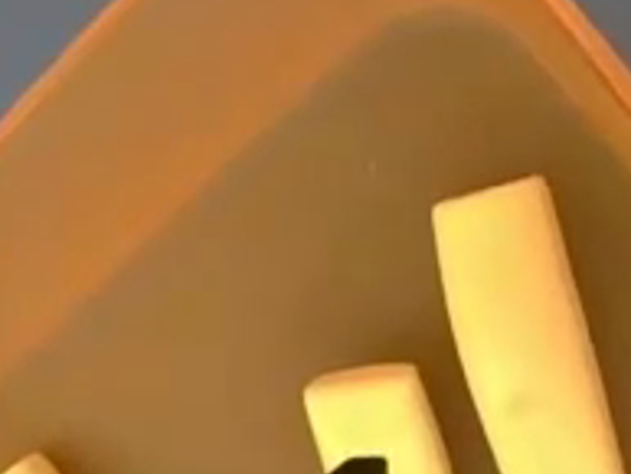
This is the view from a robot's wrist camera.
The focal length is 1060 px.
Looking through the camera, the spot at x=459, y=93 is about 16.1 centimetres away.
The spot at x=125, y=122 appears at a camera distance of 17.6 centimetres.
A straight line from the spot at x=99, y=436 to the spot at x=459, y=93 would be 8.5 centimetres long.
The spot at x=508, y=152 is at a depth of 16.0 centimetres.
The depth at the spot at x=256, y=469 is 17.8 centimetres.
The camera is separated from the spot at x=171, y=217 by 17.7 centimetres.
The image puts the spot at x=168, y=439 at a depth of 18.2 centimetres.
